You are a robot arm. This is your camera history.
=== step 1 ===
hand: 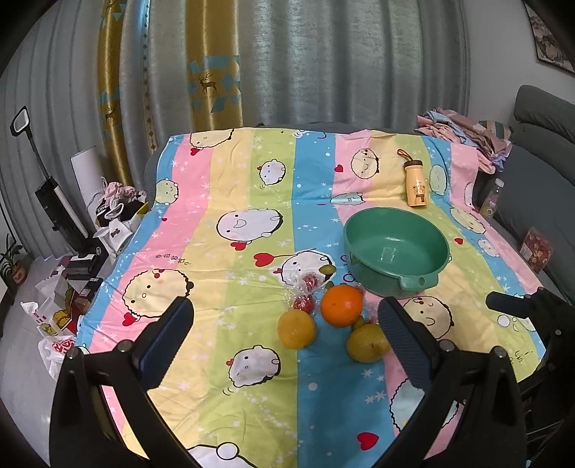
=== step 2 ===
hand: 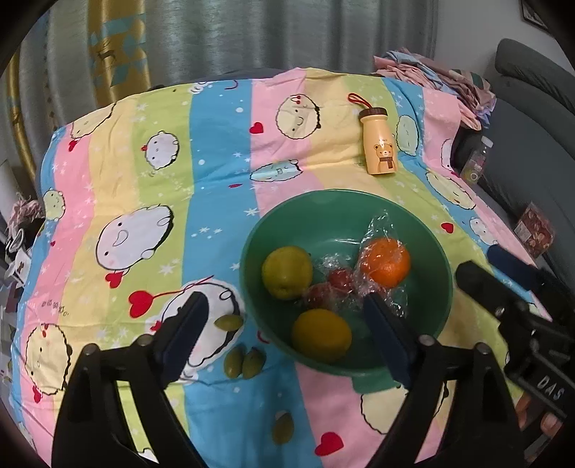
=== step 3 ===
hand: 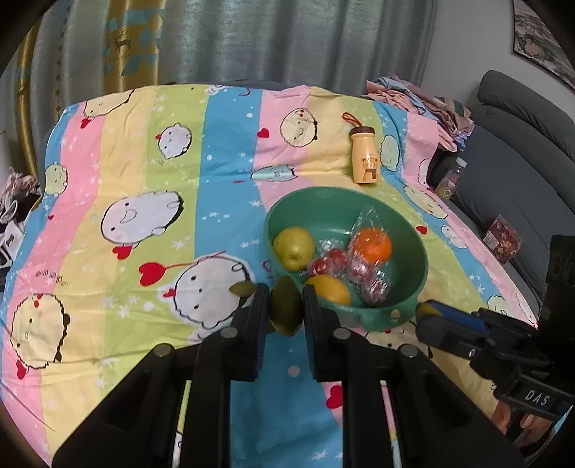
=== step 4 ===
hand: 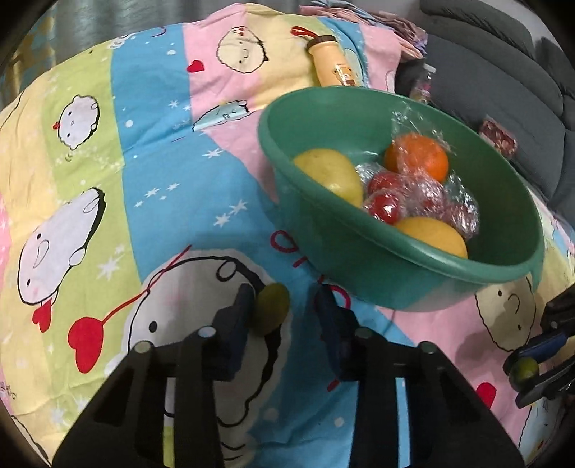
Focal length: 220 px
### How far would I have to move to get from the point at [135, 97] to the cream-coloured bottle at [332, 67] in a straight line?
Around 12.9 inches, point to point.

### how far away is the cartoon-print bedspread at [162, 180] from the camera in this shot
About 7.5 inches.

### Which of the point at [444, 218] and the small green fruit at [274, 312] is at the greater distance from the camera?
The point at [444, 218] is deeper.

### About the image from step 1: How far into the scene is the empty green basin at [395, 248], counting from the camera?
It's 17.5 inches away.

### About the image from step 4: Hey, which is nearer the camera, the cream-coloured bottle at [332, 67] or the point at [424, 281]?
That would be the point at [424, 281].

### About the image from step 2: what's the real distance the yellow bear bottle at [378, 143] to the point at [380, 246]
About 10.2 inches apart.

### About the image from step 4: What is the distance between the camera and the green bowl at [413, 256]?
Looks like 2.2 inches.

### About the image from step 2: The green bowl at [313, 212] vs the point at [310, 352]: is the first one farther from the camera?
Yes

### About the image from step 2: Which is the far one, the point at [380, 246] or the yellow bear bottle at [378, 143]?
the yellow bear bottle at [378, 143]

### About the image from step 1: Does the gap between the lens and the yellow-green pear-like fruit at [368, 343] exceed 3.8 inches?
Yes

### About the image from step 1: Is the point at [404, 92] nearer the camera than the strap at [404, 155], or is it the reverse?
Going with the strap at [404, 155].

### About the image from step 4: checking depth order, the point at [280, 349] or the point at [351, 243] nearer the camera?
Closer: the point at [351, 243]

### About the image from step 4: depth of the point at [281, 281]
Somewhere near 5.1 inches.

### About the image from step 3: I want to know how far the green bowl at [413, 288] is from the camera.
Maybe 8.3 inches.

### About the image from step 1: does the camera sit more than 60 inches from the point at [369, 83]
No

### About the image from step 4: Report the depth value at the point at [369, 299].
Depth: 4.3 inches.

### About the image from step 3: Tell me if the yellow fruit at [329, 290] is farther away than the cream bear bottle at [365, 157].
No

